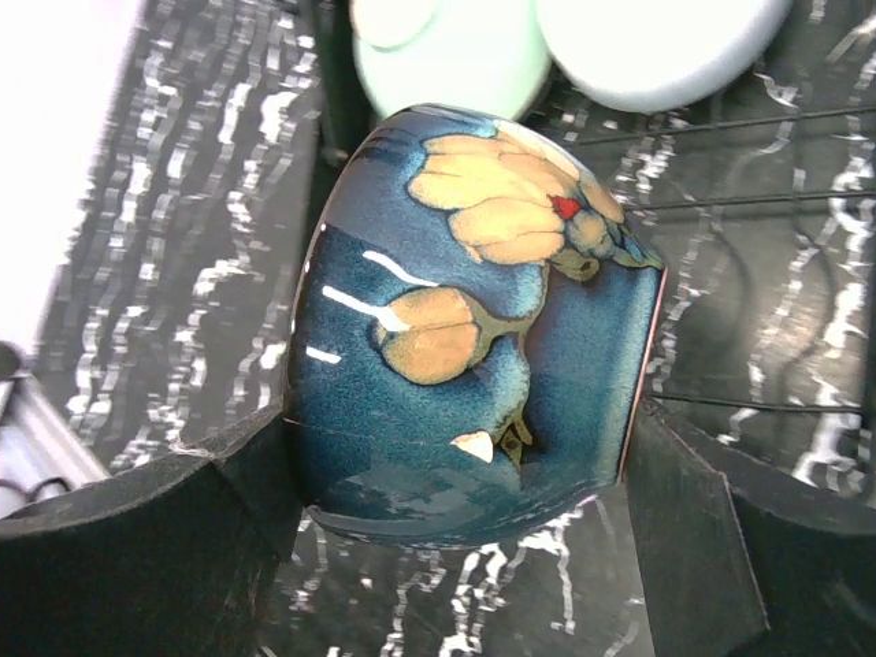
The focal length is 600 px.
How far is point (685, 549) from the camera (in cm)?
9.8
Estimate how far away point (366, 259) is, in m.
0.111
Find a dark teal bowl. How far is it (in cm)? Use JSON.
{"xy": [478, 297], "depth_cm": 11.0}
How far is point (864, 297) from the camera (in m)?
0.259
